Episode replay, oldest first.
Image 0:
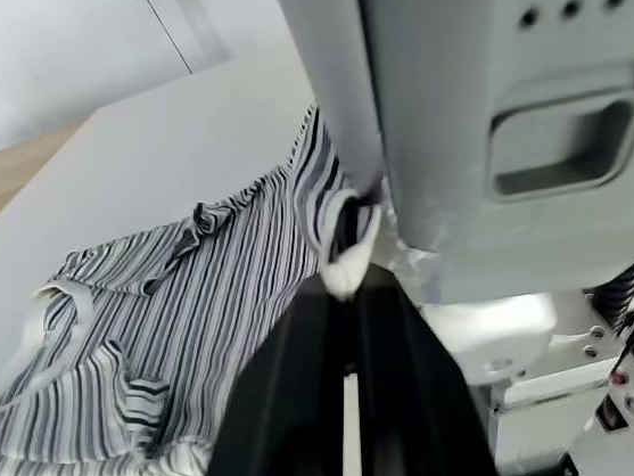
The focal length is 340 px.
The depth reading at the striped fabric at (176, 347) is 278 millimetres.
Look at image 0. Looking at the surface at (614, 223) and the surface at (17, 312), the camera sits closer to the surface at (614, 223).
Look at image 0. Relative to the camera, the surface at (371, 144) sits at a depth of 69 millimetres.
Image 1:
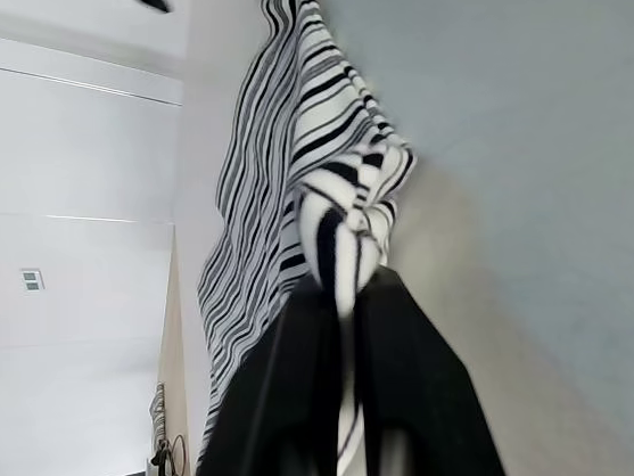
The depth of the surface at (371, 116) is 131 millimetres.
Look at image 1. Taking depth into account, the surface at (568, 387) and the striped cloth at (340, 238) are 61 millimetres apart.
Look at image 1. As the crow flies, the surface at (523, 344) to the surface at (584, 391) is 15 millimetres.
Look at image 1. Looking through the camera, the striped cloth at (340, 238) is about 73 millimetres away.
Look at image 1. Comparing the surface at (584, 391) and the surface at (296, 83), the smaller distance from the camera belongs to the surface at (584, 391).
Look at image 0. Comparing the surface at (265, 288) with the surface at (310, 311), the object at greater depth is the surface at (265, 288).
